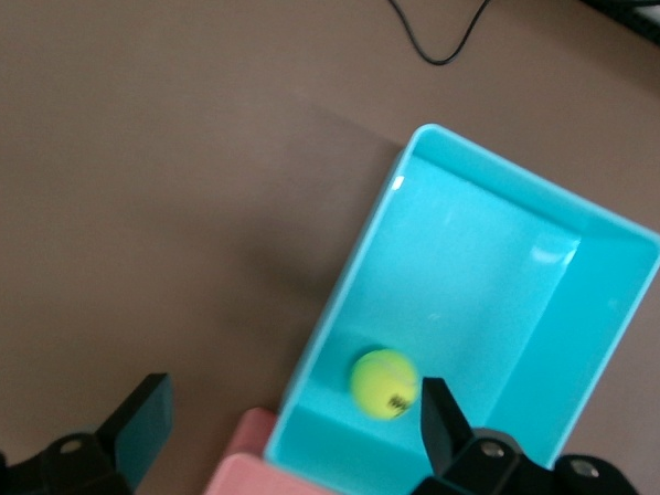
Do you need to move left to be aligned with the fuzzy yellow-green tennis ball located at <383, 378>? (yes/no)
No

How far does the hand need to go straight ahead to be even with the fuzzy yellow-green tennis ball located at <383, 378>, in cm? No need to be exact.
Around 23 centimeters

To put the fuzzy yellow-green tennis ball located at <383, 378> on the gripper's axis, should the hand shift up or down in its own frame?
Down

